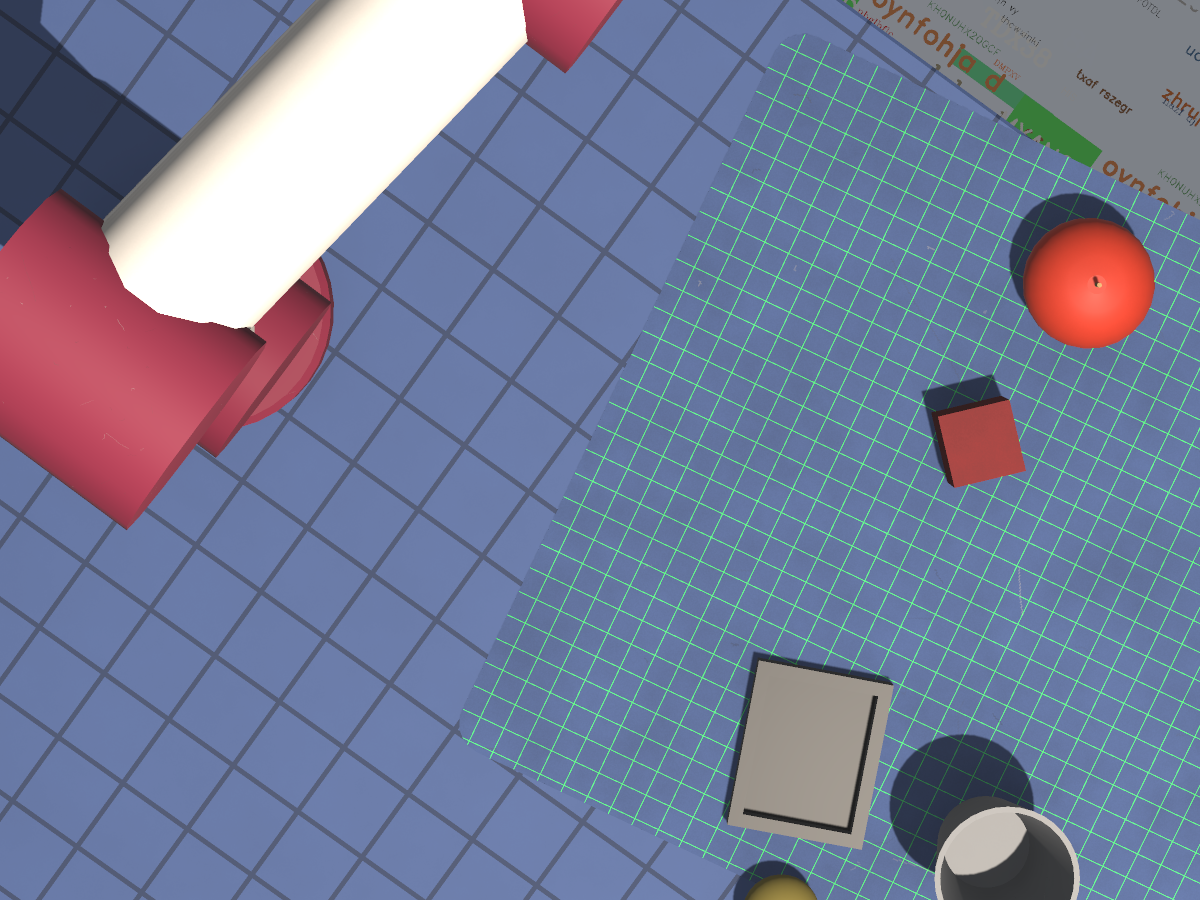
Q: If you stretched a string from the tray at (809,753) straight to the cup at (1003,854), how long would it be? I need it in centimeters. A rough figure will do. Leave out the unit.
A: 12
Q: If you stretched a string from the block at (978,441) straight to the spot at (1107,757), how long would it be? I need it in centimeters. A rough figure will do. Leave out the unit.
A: 20
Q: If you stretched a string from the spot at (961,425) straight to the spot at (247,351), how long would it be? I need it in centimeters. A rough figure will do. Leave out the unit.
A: 58
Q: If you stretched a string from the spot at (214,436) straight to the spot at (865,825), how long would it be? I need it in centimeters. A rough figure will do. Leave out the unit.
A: 44
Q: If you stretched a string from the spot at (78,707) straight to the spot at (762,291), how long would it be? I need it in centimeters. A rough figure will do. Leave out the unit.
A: 44
